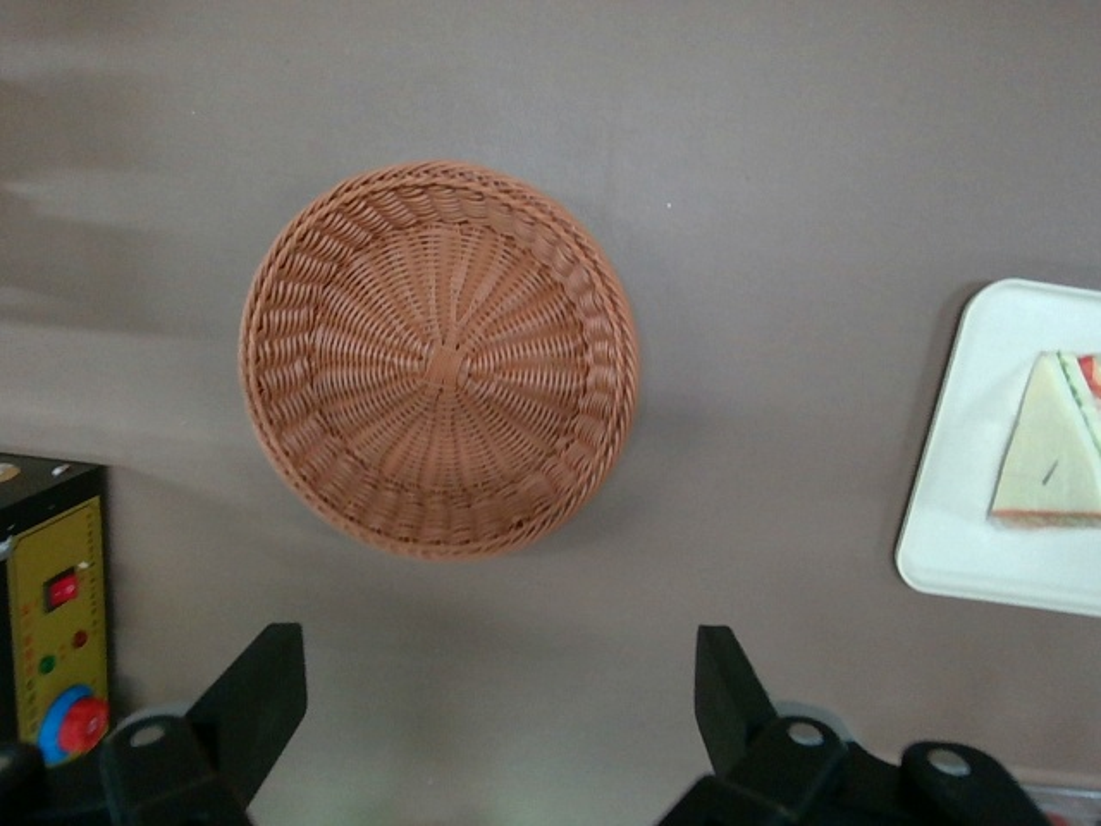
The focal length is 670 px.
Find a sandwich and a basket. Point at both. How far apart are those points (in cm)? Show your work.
Sandwich: at (1050, 451), depth ≈ 54.7 cm
Basket: at (439, 358), depth ≈ 52.7 cm
Difference across the image ≈ 50.6 cm
Depth difference = 54.7 − 52.7 = 2.0 cm
Straight-line distance = √(difference across the image² + depth difference²) = √(50.6² + 2.0²) = 50.6 cm
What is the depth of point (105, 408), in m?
0.55
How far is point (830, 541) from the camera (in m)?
0.57
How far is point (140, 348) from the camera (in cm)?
54.2
